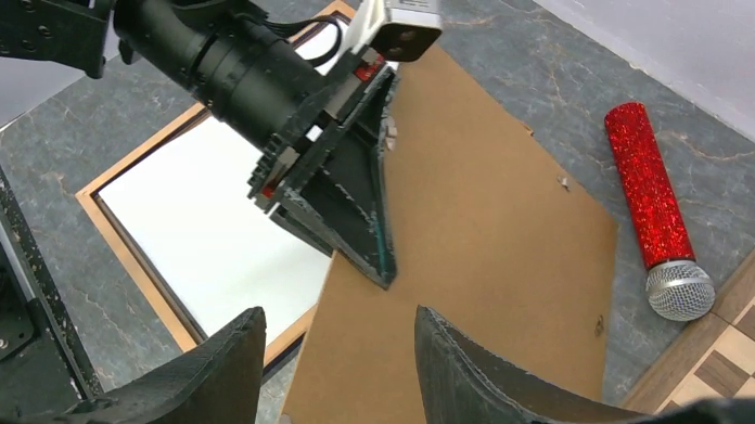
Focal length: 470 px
(1) How far must I push the gripper forward so the fingertips line up with the red microphone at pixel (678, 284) in meters? Reply in plain English.
Solution: The red microphone: 0.155 meters.
(2) How far must I push the gripper forward so the fingertips line up with the chessboard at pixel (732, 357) in meters? Reply in plain English.
Solution: The chessboard: 0.103 meters.
(3) can u tell if the chessboard is left or right of gripper
Reply in plain English.
Solution: Looks like right.
(4) Does the red microphone appear on the left or right relative to the tool tip? Reply in plain English.
Solution: Should be right.
